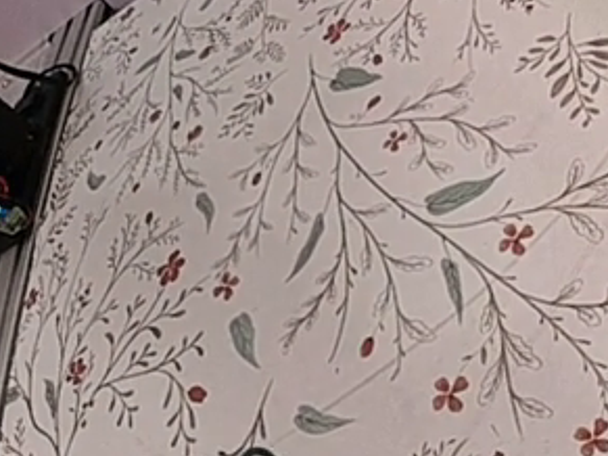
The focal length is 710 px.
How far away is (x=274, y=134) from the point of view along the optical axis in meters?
0.38

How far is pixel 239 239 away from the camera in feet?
1.14

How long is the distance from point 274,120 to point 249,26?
111 millimetres

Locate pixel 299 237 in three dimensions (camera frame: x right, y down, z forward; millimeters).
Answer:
(-2, 4, 323)

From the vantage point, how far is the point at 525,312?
0.776 ft

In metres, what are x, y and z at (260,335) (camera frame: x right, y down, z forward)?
(-0.019, 0.046, 0.303)

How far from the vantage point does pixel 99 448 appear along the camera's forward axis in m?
0.32

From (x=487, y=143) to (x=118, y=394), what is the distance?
0.687 feet

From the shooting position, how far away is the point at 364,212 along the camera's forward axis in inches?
12.12

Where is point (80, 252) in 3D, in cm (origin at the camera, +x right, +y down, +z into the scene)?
(-13.9, 1.5, 42.9)

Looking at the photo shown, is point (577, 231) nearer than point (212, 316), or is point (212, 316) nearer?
point (577, 231)

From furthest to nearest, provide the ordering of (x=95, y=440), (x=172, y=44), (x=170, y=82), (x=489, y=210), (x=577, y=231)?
(x=172, y=44) > (x=170, y=82) > (x=95, y=440) > (x=489, y=210) > (x=577, y=231)

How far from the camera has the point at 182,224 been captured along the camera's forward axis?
380mm

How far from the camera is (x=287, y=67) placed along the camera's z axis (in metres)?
0.41

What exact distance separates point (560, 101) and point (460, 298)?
0.307 ft

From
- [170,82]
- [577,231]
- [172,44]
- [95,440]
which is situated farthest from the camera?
[172,44]

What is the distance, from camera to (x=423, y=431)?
23.5 centimetres

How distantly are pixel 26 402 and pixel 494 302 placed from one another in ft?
0.89

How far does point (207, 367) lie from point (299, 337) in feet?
0.16

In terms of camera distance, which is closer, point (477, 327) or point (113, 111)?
point (477, 327)

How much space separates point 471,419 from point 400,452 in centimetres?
2.7

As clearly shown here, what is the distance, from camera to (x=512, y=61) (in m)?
0.31
